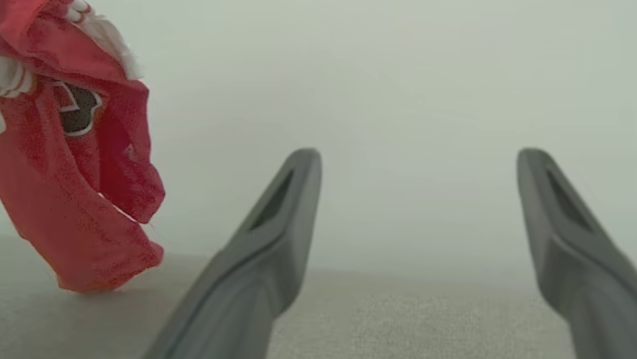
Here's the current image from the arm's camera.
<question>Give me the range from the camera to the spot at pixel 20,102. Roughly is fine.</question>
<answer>~0.30m.</answer>
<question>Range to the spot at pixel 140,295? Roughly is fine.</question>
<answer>~0.45m.</answer>
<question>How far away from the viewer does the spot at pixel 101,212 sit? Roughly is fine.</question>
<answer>~0.37m.</answer>
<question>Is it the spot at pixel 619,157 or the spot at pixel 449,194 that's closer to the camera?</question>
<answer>The spot at pixel 619,157.</answer>
